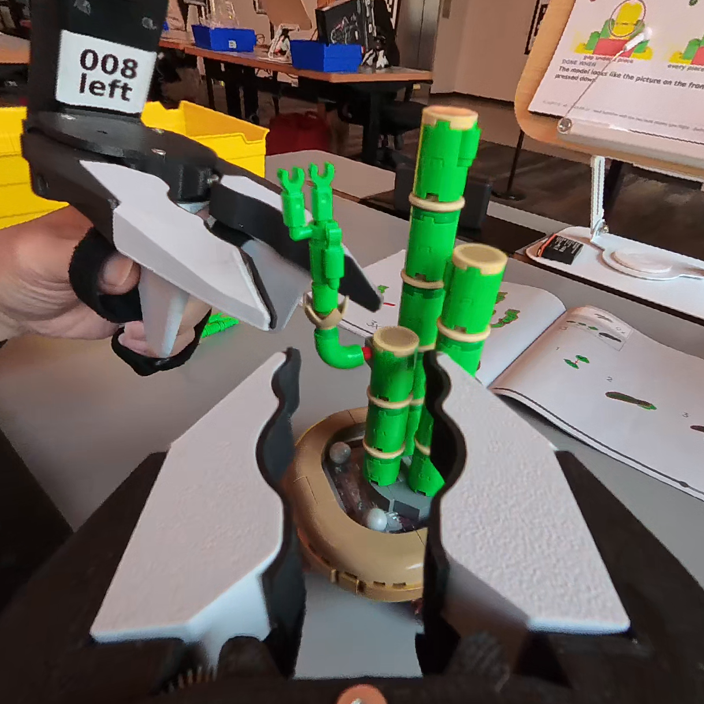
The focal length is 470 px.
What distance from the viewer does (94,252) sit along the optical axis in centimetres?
19.3

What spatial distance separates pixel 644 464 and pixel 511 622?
0.904 feet

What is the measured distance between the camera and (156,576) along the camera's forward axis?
0.221 ft

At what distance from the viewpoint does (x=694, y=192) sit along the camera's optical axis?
3.732 meters

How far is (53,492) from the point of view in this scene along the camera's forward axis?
24.7 cm

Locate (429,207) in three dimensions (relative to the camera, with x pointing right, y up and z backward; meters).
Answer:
(0.025, 0.043, -0.149)

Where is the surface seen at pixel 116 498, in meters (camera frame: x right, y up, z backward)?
(-0.041, -0.027, -0.082)

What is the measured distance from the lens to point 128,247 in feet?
0.522

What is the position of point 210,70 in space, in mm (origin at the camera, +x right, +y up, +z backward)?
(-832, 1650, -3004)

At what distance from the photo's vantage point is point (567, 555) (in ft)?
0.223

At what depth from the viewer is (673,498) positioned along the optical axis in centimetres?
25.8

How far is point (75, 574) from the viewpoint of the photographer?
0.224 ft

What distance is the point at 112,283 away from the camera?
7.84 inches
